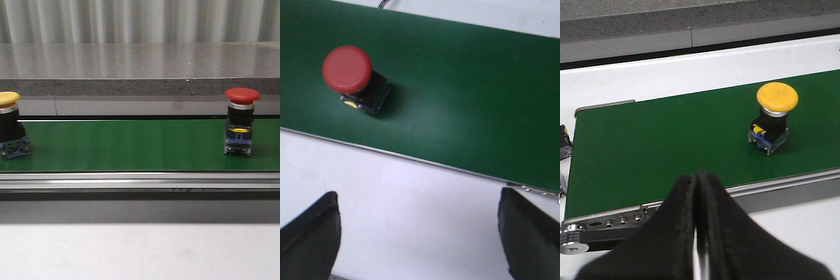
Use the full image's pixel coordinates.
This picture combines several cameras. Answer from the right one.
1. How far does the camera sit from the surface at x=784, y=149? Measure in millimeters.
It's 326 mm away.
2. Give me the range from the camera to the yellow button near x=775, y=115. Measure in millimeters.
Approximately 280 mm.
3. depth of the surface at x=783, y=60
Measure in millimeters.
Somewhere near 536 mm.
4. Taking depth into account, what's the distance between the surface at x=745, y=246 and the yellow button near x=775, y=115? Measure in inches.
Close to 8.9 in.
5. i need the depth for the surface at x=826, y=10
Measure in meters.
Maybe 0.530 m.
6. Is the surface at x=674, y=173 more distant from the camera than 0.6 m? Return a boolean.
false
